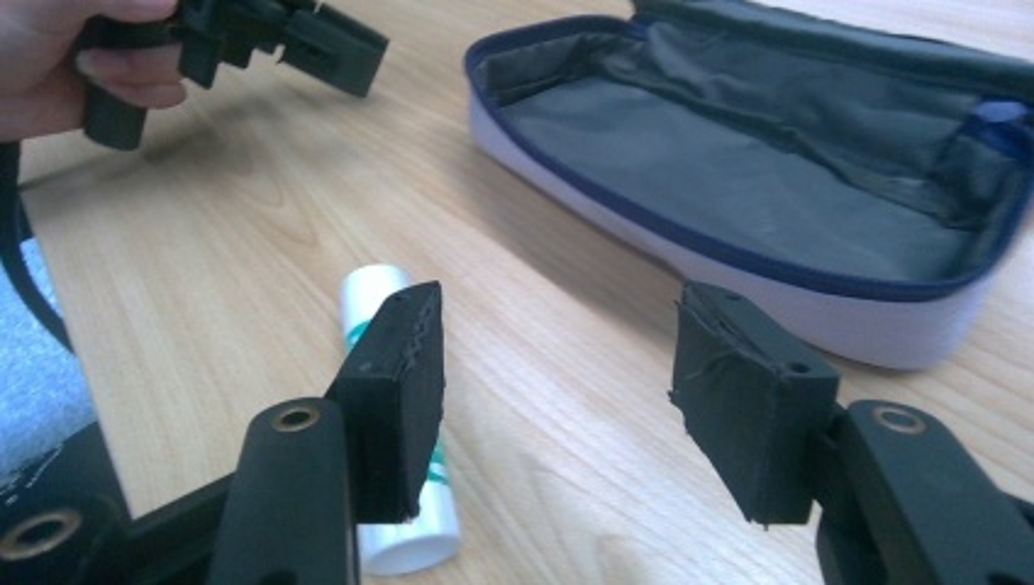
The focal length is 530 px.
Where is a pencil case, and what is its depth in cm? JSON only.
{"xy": [796, 149], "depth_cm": 23.5}
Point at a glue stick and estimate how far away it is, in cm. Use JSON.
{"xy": [408, 547], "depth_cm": 13.2}
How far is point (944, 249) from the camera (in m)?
0.19
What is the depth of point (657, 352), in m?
0.18
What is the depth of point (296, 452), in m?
0.06
